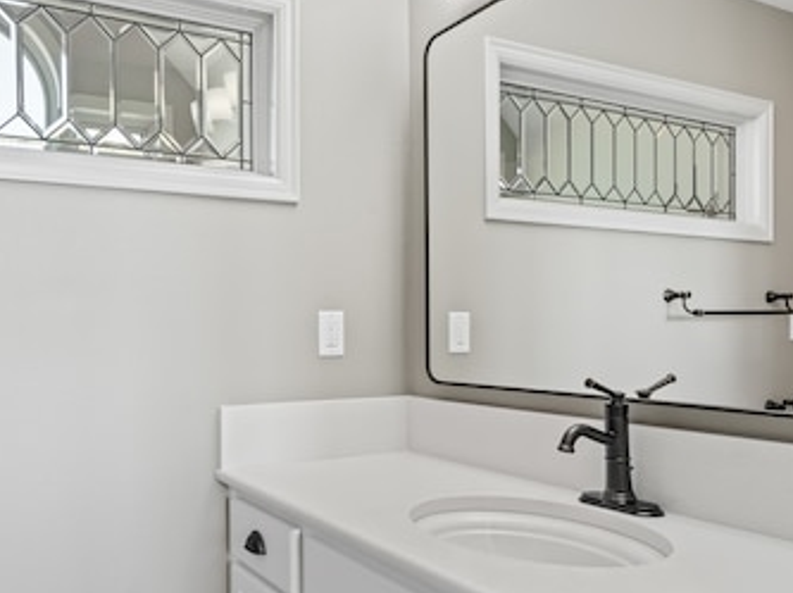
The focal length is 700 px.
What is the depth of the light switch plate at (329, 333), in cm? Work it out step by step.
Edges: (331, 309), (331, 358)
Physical size ≈ 13.5 cm
Size in pixels = 358 − 309 = 49 px
Distance = focal length × physical size ÷ size in pixels = 700 × 13.5 ÷ 49 = 192.9 cm
